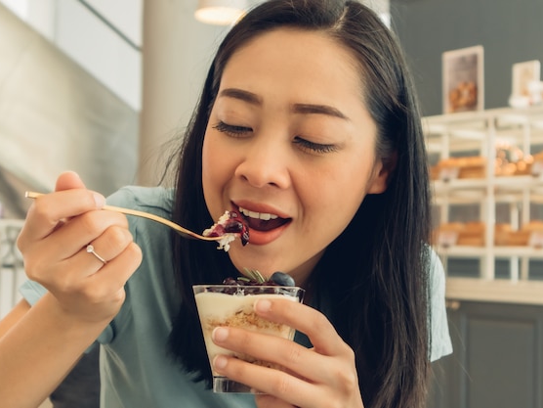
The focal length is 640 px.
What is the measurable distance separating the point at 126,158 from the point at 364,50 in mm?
5047

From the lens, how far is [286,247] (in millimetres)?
1205

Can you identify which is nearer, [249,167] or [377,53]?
[249,167]

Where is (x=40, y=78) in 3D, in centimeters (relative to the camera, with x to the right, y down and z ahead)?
(-192, -104, 535)

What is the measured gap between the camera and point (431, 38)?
258 inches

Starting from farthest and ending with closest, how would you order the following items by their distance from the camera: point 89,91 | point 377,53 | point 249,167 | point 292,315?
point 89,91 → point 377,53 → point 249,167 → point 292,315

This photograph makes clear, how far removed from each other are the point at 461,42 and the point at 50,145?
3.98 metres

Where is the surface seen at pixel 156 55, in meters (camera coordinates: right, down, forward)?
(-0.82, -1.07, 4.63)

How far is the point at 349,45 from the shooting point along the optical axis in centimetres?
129

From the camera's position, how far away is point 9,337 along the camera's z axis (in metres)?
1.02

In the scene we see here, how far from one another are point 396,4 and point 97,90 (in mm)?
3230

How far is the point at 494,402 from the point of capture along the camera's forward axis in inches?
156

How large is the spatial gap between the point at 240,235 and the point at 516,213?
3881 millimetres

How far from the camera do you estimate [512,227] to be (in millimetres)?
4443

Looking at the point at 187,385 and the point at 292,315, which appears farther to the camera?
the point at 187,385

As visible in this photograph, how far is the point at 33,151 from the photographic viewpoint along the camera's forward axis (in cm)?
520

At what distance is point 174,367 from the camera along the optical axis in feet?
4.33

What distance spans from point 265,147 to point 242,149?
5cm

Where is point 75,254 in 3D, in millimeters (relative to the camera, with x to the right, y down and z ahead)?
(-272, 70, 895)

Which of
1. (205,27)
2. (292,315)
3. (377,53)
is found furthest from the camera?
(205,27)

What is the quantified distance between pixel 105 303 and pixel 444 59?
13.8ft

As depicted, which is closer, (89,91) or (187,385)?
(187,385)

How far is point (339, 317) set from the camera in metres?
1.48
